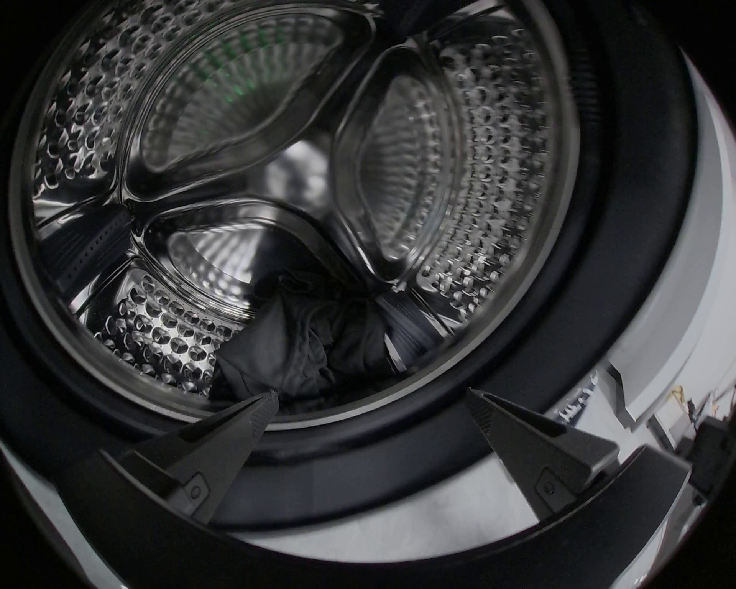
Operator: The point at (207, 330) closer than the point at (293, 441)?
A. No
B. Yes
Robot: A. No
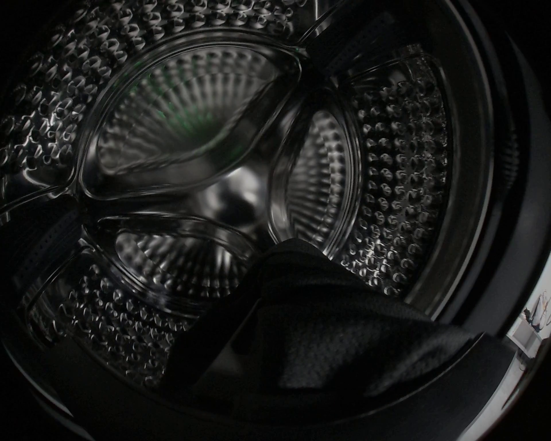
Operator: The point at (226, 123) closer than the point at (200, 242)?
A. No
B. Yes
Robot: B. Yes
